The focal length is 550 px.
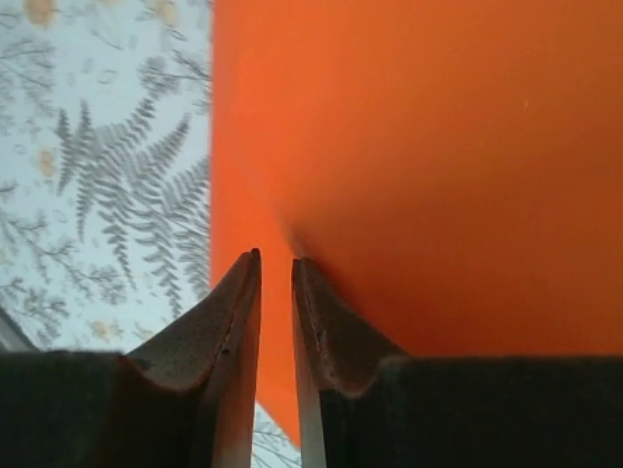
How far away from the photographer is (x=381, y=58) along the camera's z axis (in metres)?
0.165

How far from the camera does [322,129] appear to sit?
183mm

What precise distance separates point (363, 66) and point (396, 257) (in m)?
0.061

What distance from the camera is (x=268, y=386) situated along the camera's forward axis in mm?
232

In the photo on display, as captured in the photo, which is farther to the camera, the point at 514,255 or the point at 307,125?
the point at 307,125

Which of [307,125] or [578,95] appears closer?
[578,95]

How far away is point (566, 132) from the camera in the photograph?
0.147m

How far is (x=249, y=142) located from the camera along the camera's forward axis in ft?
0.659

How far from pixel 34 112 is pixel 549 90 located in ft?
0.815

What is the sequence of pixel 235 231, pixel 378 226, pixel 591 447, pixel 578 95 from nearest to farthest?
1. pixel 591 447
2. pixel 578 95
3. pixel 378 226
4. pixel 235 231

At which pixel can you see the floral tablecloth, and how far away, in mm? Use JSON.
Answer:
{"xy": [112, 73], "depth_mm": 239}

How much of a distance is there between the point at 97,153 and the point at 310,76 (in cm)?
13.2

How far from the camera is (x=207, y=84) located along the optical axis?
21.2 centimetres

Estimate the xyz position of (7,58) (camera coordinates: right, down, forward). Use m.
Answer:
(-0.161, -0.093, 0.276)

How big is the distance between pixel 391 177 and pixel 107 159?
15.0 centimetres

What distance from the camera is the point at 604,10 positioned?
0.134 m

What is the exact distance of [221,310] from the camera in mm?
103

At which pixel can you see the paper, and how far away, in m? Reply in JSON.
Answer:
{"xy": [461, 73], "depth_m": 0.155}

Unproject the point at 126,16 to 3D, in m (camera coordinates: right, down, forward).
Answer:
(-0.078, -0.092, 0.223)
